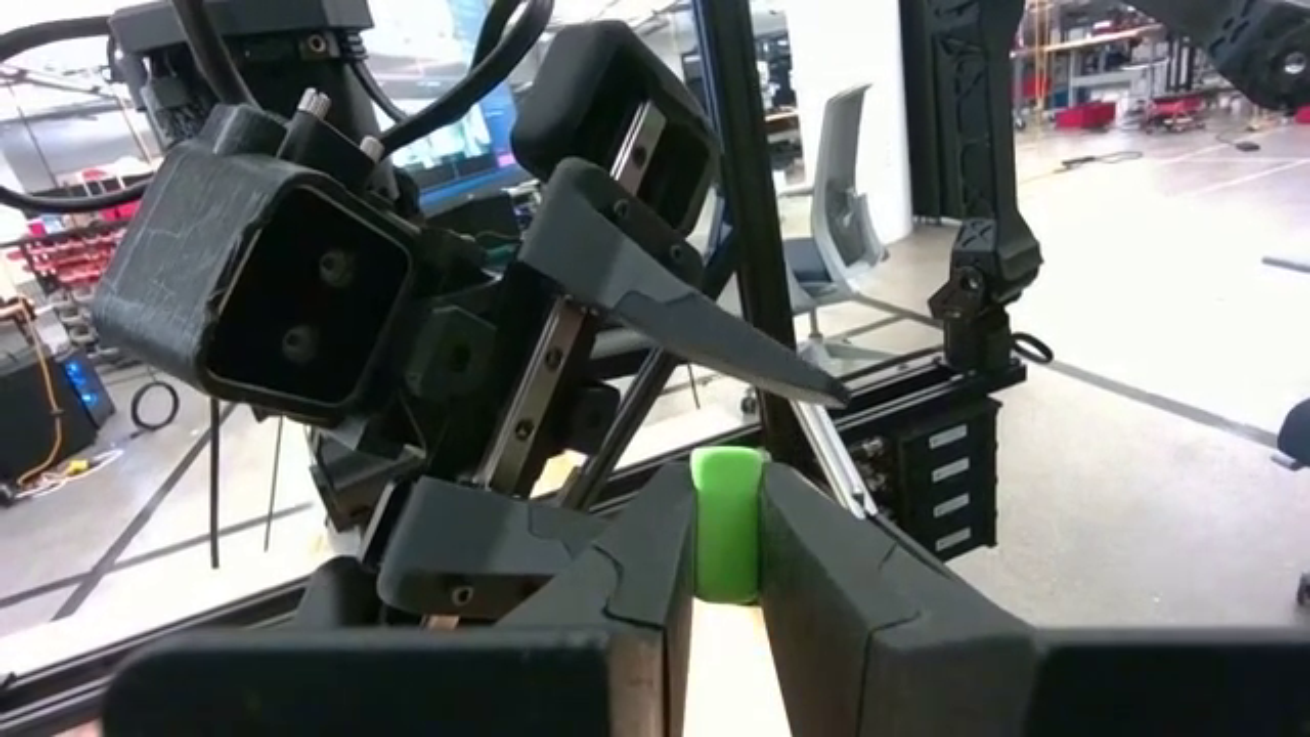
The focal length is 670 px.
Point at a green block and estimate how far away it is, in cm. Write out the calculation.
Location: (725, 467)
Opposite edges: (727, 447), (727, 602)
Size in pixels = 602 − 447 = 155 px
Physical size ≈ 2.2 cm
Depth = focal length × physical size / size in pixels = 670 × 2.2 / 155 = 9.5 cm
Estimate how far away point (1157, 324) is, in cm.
261.6
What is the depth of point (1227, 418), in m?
1.970
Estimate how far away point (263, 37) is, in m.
0.180
